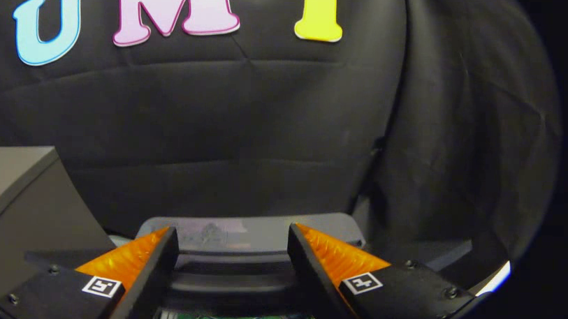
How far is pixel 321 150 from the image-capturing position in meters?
0.757

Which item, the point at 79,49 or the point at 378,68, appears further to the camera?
the point at 378,68

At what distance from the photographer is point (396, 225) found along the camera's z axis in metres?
0.779

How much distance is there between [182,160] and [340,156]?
52.8 centimetres

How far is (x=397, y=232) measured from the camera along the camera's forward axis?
2.522ft

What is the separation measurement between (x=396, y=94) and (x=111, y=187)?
107.5 cm

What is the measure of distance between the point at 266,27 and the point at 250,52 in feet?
0.306

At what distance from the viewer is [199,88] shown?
54.4 cm

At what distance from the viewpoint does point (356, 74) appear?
64.9 centimetres

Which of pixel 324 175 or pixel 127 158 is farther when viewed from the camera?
pixel 324 175

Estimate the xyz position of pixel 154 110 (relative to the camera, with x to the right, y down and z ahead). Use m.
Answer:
(-0.348, -0.151, 0.538)

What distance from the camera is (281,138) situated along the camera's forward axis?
2.270ft

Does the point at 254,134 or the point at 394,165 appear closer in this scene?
the point at 254,134

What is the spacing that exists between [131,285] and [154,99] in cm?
59.1

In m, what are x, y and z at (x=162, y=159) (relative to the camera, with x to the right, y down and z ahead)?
(-0.362, 0.005, 0.620)

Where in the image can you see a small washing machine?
(235,287)

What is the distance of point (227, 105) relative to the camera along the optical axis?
0.592 metres

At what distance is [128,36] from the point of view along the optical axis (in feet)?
1.331
